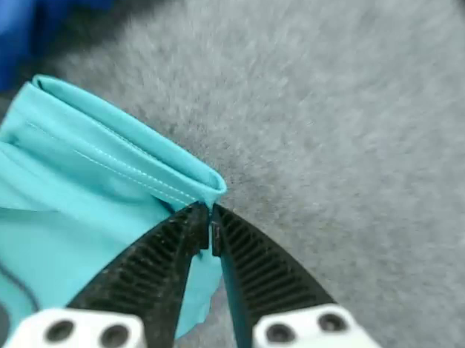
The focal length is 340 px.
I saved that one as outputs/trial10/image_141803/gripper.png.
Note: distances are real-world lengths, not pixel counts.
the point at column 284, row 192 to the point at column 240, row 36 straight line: 11.2 centimetres
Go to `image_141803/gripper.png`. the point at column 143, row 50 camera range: 21.9 centimetres
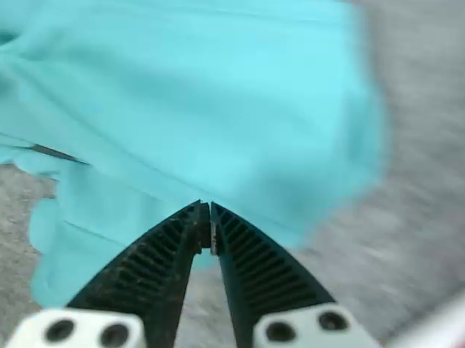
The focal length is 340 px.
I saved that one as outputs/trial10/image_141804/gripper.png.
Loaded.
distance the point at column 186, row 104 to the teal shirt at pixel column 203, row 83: 1.3 centimetres
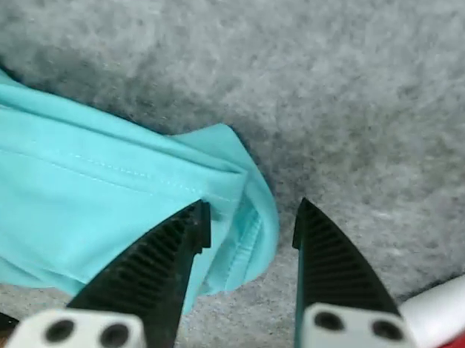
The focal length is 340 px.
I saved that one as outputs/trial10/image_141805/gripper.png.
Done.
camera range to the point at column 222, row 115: 13.5 centimetres
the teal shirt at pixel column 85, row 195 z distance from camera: 14.5 centimetres
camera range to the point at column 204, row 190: 13.4 centimetres
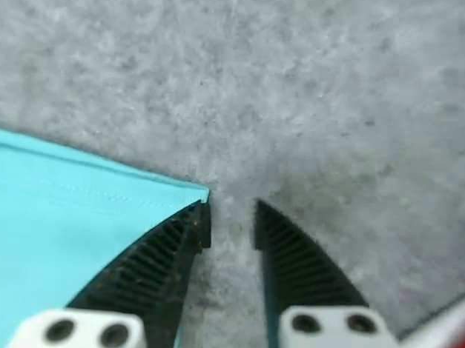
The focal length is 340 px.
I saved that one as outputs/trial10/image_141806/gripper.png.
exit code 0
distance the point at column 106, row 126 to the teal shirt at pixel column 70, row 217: 4.3 centimetres
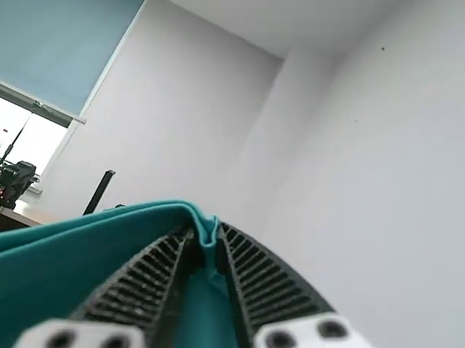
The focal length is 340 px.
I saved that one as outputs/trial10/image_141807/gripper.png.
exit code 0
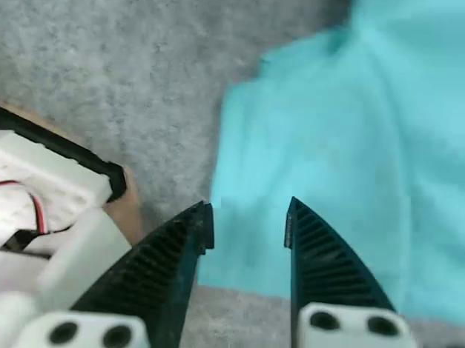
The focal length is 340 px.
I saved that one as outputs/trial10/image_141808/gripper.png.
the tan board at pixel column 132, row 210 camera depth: 16.5 centimetres
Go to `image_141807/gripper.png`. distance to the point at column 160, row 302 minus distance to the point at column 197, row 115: -184.3 centimetres
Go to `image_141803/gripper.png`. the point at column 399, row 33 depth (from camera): 25.1 centimetres
